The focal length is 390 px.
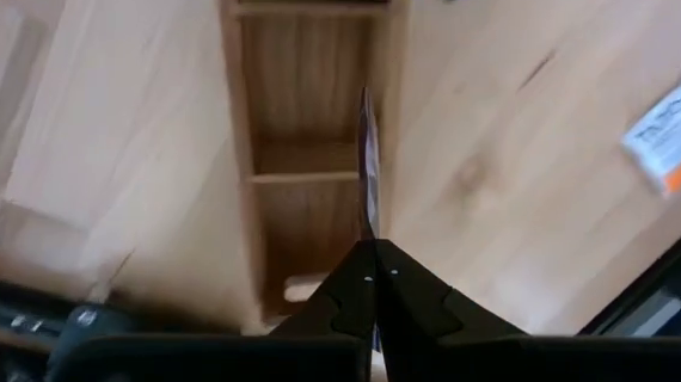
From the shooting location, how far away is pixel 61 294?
25.5 centimetres

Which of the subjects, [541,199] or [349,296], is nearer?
[349,296]

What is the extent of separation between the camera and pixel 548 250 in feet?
1.021

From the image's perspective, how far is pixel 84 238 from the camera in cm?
23.9

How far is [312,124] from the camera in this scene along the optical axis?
22.3 cm

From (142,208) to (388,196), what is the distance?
0.513ft

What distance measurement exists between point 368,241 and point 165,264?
0.203 meters

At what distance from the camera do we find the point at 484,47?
22.5cm

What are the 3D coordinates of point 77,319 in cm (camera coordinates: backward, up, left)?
(-23.6, -7.9, 16.3)

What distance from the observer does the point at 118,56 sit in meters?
0.196

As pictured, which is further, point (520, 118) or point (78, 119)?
point (520, 118)

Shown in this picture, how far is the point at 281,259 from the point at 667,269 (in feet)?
1.131

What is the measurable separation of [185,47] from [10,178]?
12.7 centimetres

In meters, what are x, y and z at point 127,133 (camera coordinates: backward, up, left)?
(-0.214, 0.032, 0.119)

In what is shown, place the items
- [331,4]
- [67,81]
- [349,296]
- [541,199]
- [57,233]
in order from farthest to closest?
[541,199] → [57,233] → [67,81] → [331,4] → [349,296]

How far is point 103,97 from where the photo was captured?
20.3 centimetres

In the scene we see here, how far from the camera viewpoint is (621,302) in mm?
359

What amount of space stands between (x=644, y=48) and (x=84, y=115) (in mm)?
335

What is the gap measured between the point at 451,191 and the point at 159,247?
0.199 meters

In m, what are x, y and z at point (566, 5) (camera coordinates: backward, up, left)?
(-0.222, 0.107, -0.131)

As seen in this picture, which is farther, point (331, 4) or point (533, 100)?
point (533, 100)

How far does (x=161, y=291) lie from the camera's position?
0.878ft

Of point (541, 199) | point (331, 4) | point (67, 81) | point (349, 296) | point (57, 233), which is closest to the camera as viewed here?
point (349, 296)
